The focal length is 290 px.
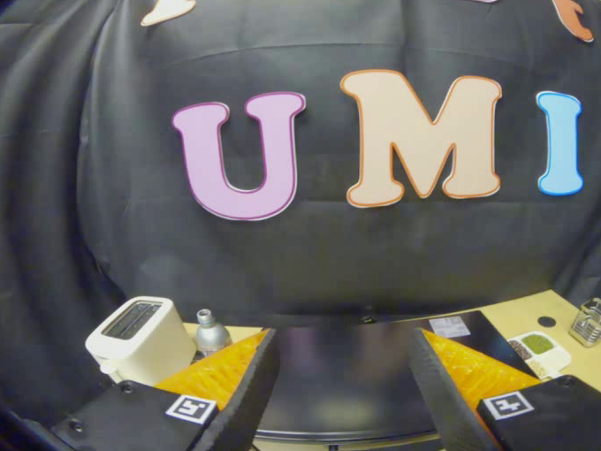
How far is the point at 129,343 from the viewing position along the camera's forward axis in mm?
375

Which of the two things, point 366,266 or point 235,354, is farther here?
point 366,266

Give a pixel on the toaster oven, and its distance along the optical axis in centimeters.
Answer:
(344, 387), 26.5 centimeters

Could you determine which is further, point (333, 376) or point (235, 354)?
point (333, 376)

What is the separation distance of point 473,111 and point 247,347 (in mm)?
630

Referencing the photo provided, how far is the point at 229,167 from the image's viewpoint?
608 millimetres

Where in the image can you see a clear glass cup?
(593, 322)

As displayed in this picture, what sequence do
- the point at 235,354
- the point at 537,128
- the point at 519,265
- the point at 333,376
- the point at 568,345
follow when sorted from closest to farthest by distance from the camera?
the point at 235,354 → the point at 333,376 → the point at 568,345 → the point at 537,128 → the point at 519,265

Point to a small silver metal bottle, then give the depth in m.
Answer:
[210,332], 0.438 m

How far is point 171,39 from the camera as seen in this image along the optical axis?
1.692ft

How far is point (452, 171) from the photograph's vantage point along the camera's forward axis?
1.778ft

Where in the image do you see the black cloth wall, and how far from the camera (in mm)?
[344,263], 650 mm

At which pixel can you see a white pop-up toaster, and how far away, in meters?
(140, 339), 0.395 meters

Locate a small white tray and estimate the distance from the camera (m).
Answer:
[540,352], 0.384 m

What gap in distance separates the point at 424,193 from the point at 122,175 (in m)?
0.737

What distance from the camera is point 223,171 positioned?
611 millimetres

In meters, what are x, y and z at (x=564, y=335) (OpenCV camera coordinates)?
(0.603, 0.312, 0.417)

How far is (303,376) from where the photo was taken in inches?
11.40

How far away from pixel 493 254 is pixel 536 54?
622mm

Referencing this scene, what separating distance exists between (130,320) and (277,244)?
0.374m

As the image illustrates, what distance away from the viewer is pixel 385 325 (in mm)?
368

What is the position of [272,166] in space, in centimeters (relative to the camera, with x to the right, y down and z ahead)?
(-6.0, -13.9, 59.0)

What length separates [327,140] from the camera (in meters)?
0.557
